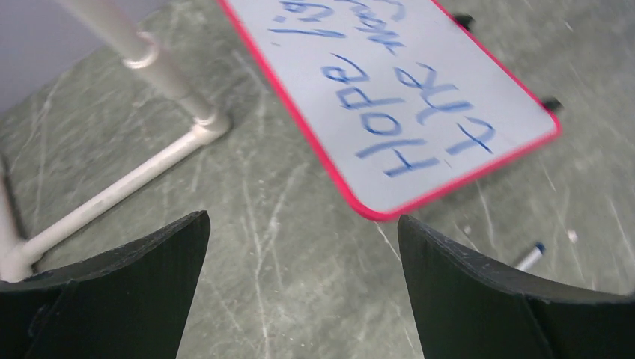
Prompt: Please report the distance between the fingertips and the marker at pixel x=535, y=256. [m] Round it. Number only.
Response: 0.32

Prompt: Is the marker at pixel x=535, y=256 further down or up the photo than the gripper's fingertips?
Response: down

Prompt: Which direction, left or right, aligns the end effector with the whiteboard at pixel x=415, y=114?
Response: right

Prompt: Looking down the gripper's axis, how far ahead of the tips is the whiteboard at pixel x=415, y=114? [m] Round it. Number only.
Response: 0.15

